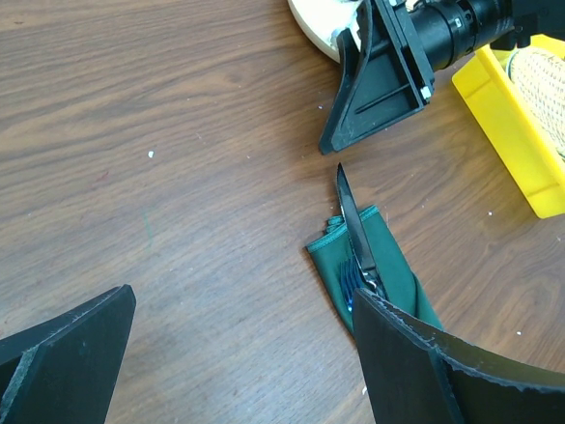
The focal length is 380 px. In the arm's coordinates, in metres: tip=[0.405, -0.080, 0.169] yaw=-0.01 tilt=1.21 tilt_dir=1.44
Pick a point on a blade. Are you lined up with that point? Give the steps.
Blade: pixel (359, 245)
Going straight down, the gripper lands at: (184, 333)
Error right in the image ≈ 0.154 m
Error up in the image ≈ 0.083 m
Image right, in the arm's axes = (cos(yaw), sin(yaw)) = (cos(-0.01), sin(-0.01)) = (1.000, -0.010)
Image up, in the arm's axes = (-sin(yaw), cos(yaw)) = (0.010, 1.000)
Move = error right × image right + error up × image up = 0.154 × (1.000, -0.010) + 0.083 × (0.010, 1.000) = (0.155, 0.081) m
New position = tip + move = (0.405, -0.080) + (0.155, 0.081) = (0.560, 0.001) m
Distance to move = √(0.155² + 0.081²) = 0.175 m
Lined up (within 0.02 m)? 0.175 ≥ 0.02, so no
